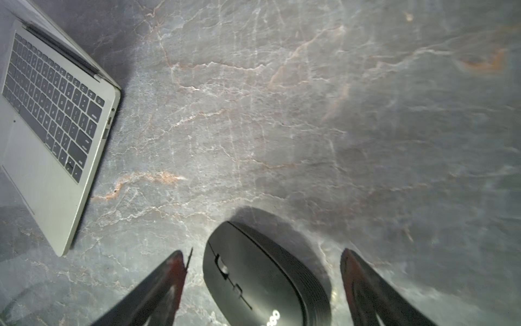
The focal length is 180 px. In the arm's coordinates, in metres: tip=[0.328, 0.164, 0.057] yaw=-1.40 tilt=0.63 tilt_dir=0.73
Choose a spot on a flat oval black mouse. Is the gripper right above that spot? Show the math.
Flat oval black mouse: pixel (262, 284)
Where the gripper would land: (284, 235)
Gap right in the picture ≈ -0.007 m
Gap up in the picture ≈ -0.021 m
Picture right, in the arm's axes = (cos(yaw), sin(yaw)) = (cos(-1.40), sin(-1.40)) = (0.170, -0.985)
Picture up, in the arm's axes = (-sin(yaw), cos(yaw)) = (0.985, 0.170)
Move = gap right * picture right + gap up * picture up = -0.007 * (0.170, -0.985) + (-0.021) * (0.985, 0.170) = (-0.022, 0.003) m
Goal = tip + move = (0.328, 0.164) + (-0.022, 0.003) = (0.306, 0.167) m
Length of the move = sqrt((-0.022)^2 + 0.003^2) = 0.022 m
Lined up (within 0.02 m)? 0.022 >= 0.02, so no
